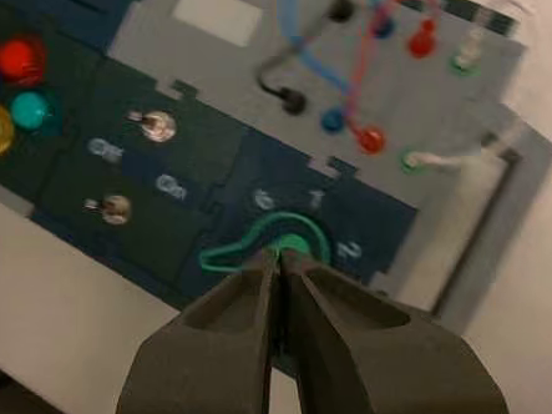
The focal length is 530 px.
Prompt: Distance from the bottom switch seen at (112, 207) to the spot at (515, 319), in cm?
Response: 25.9 cm

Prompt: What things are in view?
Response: There are two metal toggle switches, red, teal and yellow round lights or buttons, colored wires and plugs, a green pointer-shaped part, and dark gripper fingers.

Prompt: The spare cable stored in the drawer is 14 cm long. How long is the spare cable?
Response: The spare cable is 14 cm long.

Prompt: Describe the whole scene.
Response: A blurry, tilted view looks onto a panel made of dark and grey pieces resting on a pale surface. It has two metal toggle switches, colored round lights or buttons on the left, and wires with colored plugs at the top. Dark gripper fingers come in from the bottom, next to a green pointer-shaped part.

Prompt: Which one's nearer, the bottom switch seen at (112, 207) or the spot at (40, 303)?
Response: the bottom switch seen at (112, 207)

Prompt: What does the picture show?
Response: A dark gripper reaches toward a panel fitted with switches, colored lights, plugged-in wires and a green dial-like part.

